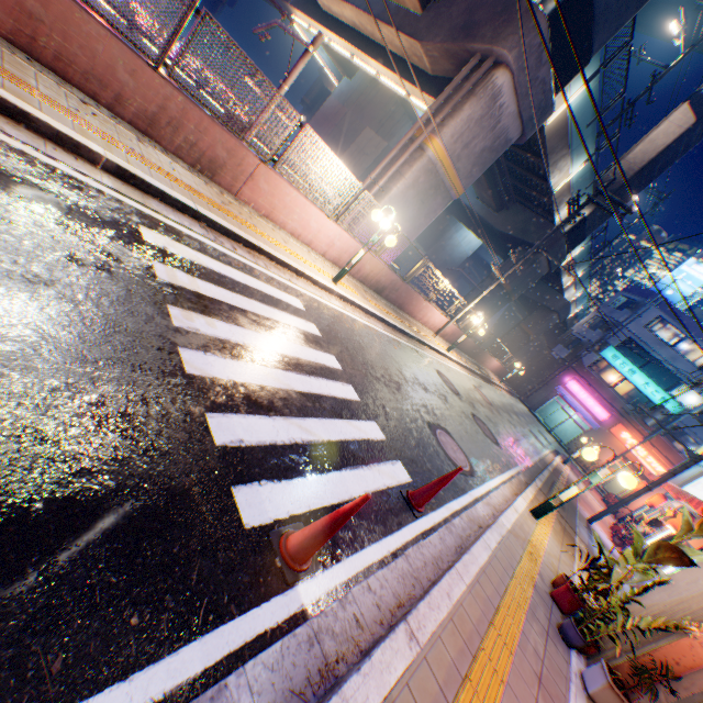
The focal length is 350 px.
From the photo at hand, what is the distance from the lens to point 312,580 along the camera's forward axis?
275 centimetres

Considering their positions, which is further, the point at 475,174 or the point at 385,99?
the point at 385,99

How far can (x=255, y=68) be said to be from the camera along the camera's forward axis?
6.43 m

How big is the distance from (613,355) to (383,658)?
134ft

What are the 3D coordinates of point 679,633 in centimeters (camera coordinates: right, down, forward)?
(389, 334, 417)

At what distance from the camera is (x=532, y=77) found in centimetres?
1154

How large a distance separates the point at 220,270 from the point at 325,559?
14.0 ft

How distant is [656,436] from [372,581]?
39.7 m

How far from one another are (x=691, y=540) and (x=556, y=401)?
82.3ft

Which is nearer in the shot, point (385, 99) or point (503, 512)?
point (503, 512)

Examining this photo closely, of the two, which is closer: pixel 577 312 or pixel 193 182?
pixel 193 182

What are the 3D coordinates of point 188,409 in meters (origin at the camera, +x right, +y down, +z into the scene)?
(-1.40, 0.50, 3.03)

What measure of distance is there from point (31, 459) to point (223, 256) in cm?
451

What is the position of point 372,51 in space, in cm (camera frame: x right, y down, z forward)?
(95, -1327, 1552)

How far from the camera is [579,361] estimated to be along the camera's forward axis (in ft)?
117

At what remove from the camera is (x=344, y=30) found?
55.2 feet

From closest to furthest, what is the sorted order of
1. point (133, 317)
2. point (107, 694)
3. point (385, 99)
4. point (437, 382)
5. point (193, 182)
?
1. point (107, 694)
2. point (133, 317)
3. point (193, 182)
4. point (437, 382)
5. point (385, 99)

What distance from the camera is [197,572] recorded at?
7.13 ft

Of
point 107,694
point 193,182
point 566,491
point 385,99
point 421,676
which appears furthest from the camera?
point 385,99

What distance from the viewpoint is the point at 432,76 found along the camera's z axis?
44.3ft

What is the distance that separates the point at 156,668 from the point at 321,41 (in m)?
11.2

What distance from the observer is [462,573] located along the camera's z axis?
159 inches

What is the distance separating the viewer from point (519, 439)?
16.4 m
